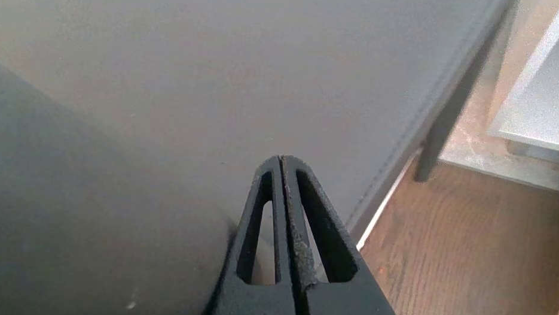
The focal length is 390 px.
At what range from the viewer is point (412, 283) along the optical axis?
2.277ft

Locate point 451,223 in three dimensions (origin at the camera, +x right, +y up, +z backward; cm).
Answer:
(32.1, -12.5, -73.4)

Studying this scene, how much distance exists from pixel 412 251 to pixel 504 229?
0.164 meters

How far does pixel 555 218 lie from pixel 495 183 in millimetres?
108

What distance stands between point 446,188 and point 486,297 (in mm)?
208

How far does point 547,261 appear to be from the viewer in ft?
2.200

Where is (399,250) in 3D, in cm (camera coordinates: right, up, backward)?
(22.5, -17.5, -72.7)

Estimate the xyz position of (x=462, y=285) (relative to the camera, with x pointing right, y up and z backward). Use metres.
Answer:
(0.318, -0.225, -0.677)

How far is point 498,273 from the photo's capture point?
67.5 cm

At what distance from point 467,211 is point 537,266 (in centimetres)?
14.0

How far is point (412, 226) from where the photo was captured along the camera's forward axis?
0.745 m

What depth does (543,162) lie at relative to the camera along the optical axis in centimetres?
75.5

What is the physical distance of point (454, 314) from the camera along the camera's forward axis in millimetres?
657

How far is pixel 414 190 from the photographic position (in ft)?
2.564

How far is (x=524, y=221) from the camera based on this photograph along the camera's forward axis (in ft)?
2.328

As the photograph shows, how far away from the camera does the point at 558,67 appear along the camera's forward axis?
0.858m

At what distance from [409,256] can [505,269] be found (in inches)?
6.13
